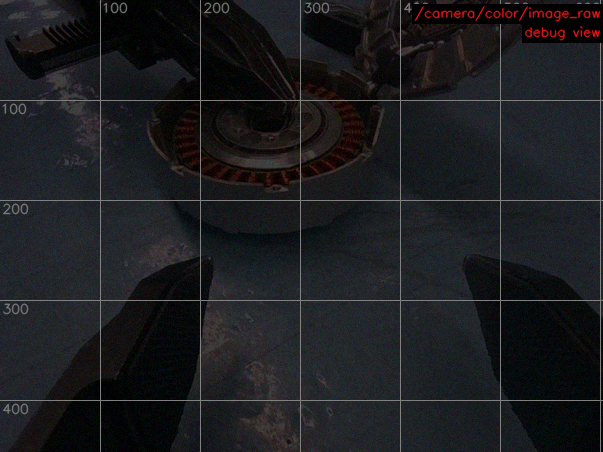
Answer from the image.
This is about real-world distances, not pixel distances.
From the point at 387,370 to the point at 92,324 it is 97 millimetres.
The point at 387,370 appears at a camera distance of 114 millimetres.
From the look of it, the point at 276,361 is 116 millimetres from the camera.
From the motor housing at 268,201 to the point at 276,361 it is 51 millimetres.
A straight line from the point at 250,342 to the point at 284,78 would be 102 millimetres long.
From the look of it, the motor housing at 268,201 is 125 millimetres from the camera.
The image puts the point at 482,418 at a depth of 105 millimetres.
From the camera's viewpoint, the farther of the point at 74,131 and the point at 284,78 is the point at 74,131.
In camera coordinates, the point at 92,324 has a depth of 123 millimetres.
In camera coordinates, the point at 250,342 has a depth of 120 millimetres.
